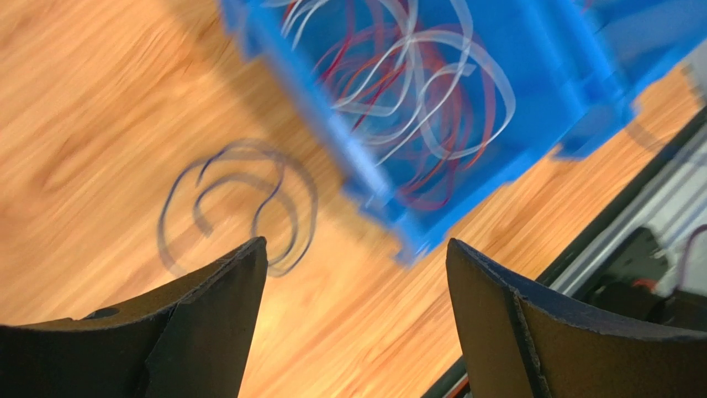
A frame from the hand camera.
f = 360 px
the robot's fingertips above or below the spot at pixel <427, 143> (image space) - below
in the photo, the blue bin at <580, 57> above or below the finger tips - above
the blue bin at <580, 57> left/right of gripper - right
